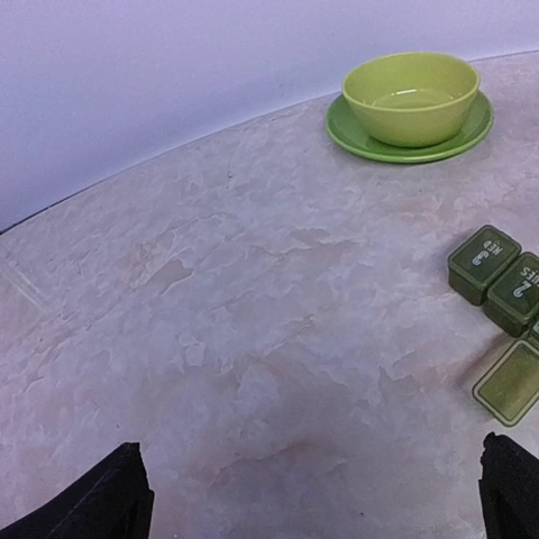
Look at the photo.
Q: Which image half, left or right, should the arm drop a lid in so it shares a side with the bowl at (436, 83)?
A: right
Q: Suppose a robot drags the dark green pill box at (485, 255) a little to the left. Relative to the image, is that toward the centre or away from the centre?
A: toward the centre
Q: From the viewpoint of someone looking back toward the camera, is the bowl at (436, 83) on their right or left?
A: left
